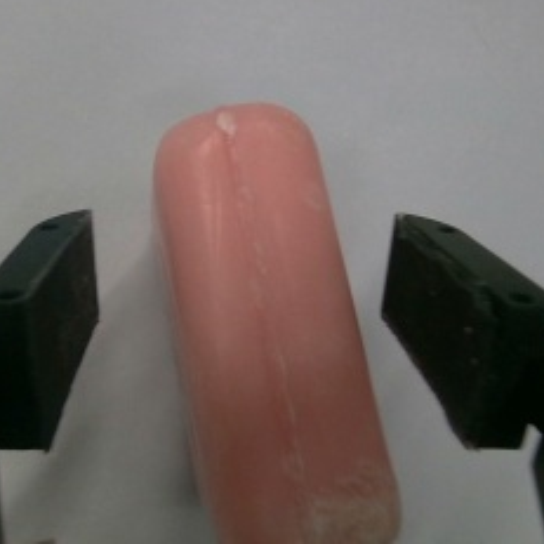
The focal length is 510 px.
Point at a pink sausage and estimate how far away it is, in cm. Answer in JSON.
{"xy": [297, 486], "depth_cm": 7.5}
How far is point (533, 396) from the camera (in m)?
0.074
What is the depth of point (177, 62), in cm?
14.4
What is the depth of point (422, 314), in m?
0.090
